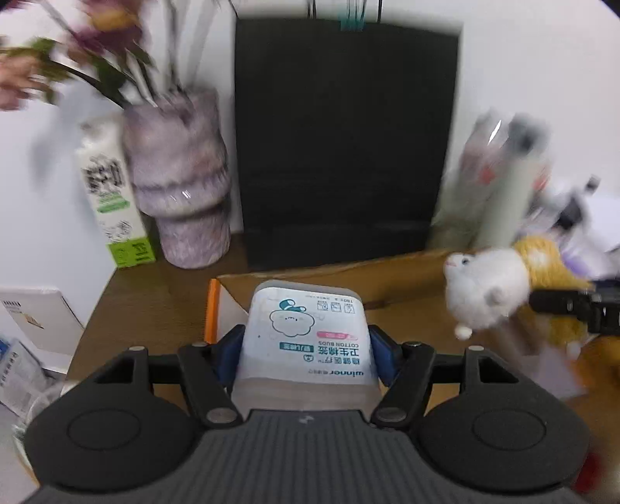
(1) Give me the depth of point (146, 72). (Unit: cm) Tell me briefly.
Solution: From the viewpoint of this photo, point (146, 72) is 21.9cm away.
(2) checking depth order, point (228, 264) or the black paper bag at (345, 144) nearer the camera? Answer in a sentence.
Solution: Depth-wise, of point (228, 264) and the black paper bag at (345, 144), the nearer is the black paper bag at (345, 144).
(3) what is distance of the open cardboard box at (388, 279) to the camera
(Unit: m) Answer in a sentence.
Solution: From the viewpoint of this photo, the open cardboard box at (388, 279) is 0.317m away.
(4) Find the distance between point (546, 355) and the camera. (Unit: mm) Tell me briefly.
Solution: The distance from the camera to point (546, 355) is 230mm.
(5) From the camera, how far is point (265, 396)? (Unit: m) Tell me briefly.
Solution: The range from the camera to point (265, 396) is 0.097m.
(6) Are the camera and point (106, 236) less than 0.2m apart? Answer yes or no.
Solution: no
